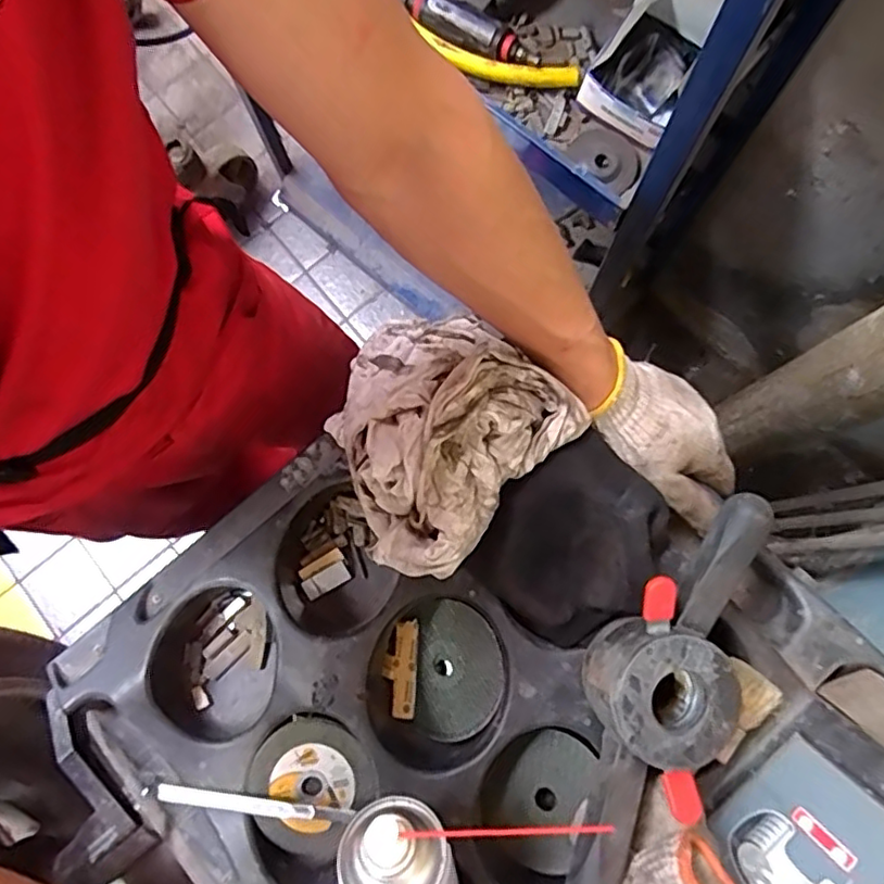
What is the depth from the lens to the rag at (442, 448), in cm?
48.0
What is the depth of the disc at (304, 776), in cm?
49.5
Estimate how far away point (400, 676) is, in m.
0.51
